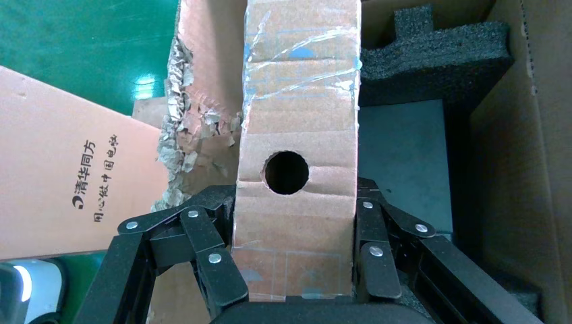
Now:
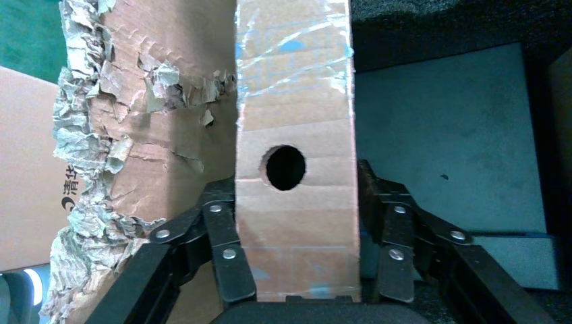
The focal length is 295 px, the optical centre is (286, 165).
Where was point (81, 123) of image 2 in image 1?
[172, 144]
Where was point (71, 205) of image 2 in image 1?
[80, 203]
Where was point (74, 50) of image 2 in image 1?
[171, 105]
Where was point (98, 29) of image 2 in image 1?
[182, 93]
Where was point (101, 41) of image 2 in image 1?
[183, 100]
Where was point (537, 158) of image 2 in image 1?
[450, 179]
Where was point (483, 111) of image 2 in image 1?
[416, 145]
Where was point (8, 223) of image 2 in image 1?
[26, 215]
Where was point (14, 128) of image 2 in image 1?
[39, 132]
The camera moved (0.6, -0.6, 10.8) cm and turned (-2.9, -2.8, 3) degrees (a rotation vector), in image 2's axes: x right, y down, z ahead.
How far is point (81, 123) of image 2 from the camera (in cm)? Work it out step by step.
Same point in image 1: (172, 144)
Lens distortion: small
Without the rotation = (172, 144) rotated by (2.9, 2.8, -3) degrees = (187, 135)
Disparity in x = 187 − 81 = 106 px
Pixels from centre = 187 − 286 = -99 px
Depth = (focal length × move right − pixels from centre × move ahead) ÷ disparity = (295 × 0.6 − (-99) × 10.8) ÷ 106 = (177 − (-1069.2)) ÷ 106 = 1246.2 ÷ 106 = 11.8 cm
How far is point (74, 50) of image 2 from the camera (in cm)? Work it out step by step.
Same point in image 1: (171, 105)
Lens distortion: small
Without the rotation = (171, 105) rotated by (2.9, 2.8, -3) degrees = (183, 96)
Disparity in x = 183 − 74 = 109 px
Pixels from centre = 183 − 286 = -103 px
Depth = (focal length × move right − pixels from centre × move ahead) ÷ disparity = (295 × 0.6 − (-103) × 10.8) ÷ 109 = (177 − (-1112.4)) ÷ 109 = 1289.4 ÷ 109 = 11.8 cm
